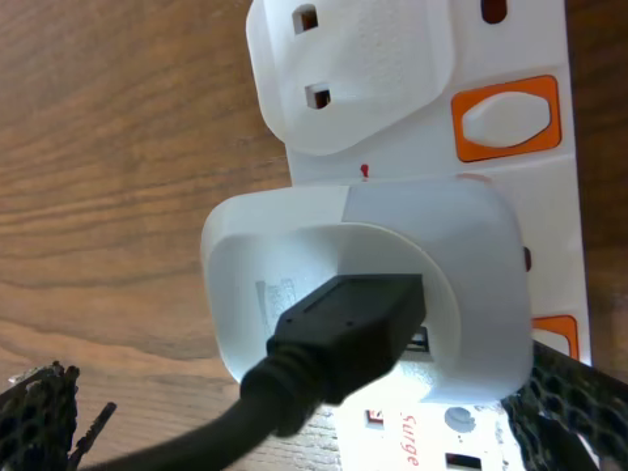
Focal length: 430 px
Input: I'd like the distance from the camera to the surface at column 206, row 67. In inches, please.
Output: 5.8 inches.
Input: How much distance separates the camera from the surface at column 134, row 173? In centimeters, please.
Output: 17.0 centimeters.
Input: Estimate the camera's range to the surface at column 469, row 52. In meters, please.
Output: 0.093 meters.
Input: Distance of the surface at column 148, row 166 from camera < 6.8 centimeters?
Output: No.
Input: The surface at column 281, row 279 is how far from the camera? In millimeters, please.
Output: 85 millimeters.
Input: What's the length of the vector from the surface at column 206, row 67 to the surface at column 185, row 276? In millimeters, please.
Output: 82 millimeters.
